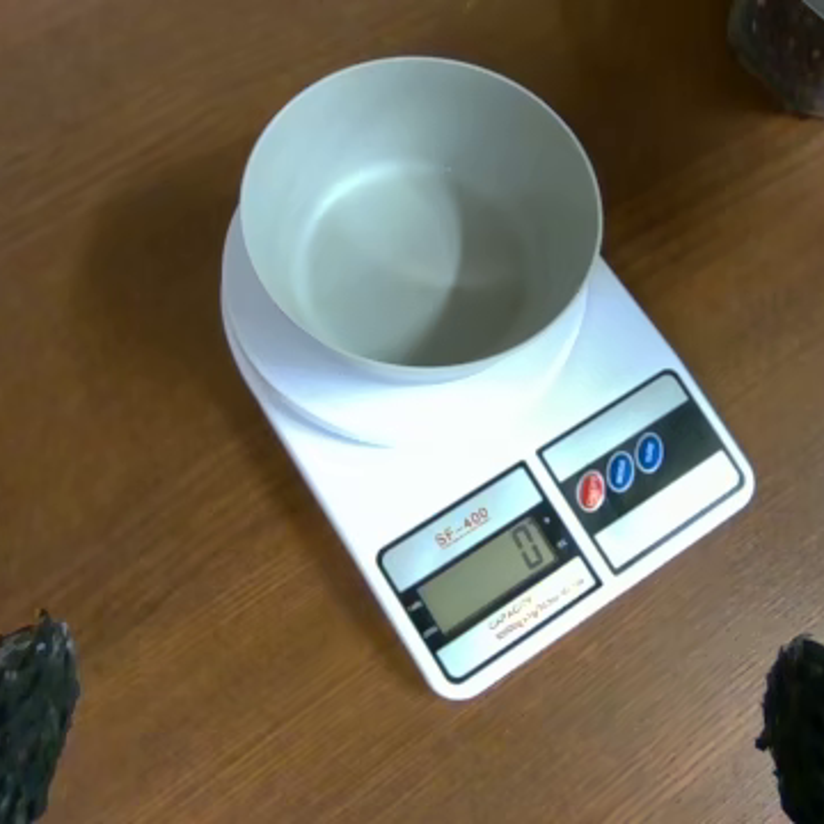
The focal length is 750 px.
Question: Could you work out how far sideways the hand must move to line up with the display in centimeters?
Answer: Roughly 2.8 centimeters to the right.

Question: Distance the end effector must still advance to draw level with the white scale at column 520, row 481 in centimeters?
Answer: That'd be 17.3 centimeters.

Question: Should you shift left or right to be lined up with the white scale?
Answer: Right for the white scale.

Question: From the tips of the fingers, how far forward along the approach axis is the display in centimeters?
Answer: About 15.4 centimeters.

